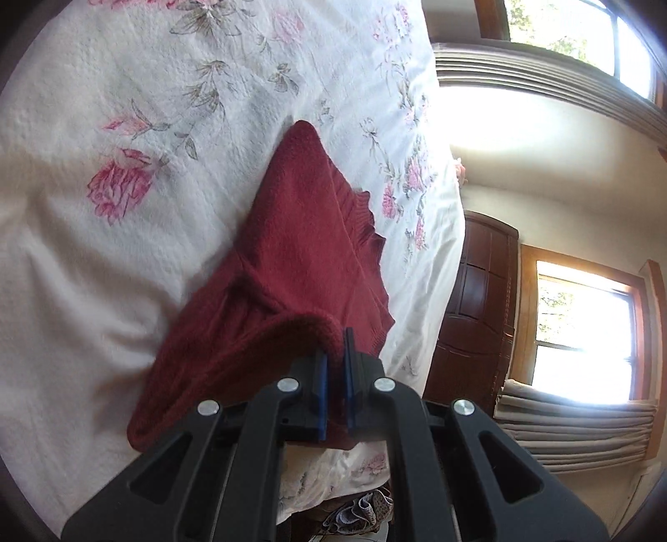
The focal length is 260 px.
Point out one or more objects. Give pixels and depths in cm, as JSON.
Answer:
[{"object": "floral bedspread", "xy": [125, 174], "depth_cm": 10.1}, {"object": "red sweater", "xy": [300, 258], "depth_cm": 26.5}]

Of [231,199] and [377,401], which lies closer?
[377,401]

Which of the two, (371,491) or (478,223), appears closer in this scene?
(371,491)

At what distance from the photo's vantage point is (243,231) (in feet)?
0.660

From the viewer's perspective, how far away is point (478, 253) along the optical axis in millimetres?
1458

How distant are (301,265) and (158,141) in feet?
0.613

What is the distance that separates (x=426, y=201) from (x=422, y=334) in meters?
0.482

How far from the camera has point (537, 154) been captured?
133.9cm

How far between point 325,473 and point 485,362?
1.081 metres

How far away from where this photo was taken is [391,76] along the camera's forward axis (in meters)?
0.483

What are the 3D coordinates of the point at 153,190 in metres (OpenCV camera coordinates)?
(-0.112, -0.051, 0.122)

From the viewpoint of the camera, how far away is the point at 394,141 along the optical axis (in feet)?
1.813

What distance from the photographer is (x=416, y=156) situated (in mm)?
718

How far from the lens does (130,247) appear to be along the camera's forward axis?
115mm

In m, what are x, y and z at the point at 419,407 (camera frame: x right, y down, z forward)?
(0.026, 0.041, 0.067)

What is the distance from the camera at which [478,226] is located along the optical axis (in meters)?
1.551

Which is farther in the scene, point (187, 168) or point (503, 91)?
point (503, 91)

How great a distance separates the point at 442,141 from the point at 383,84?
2.510ft
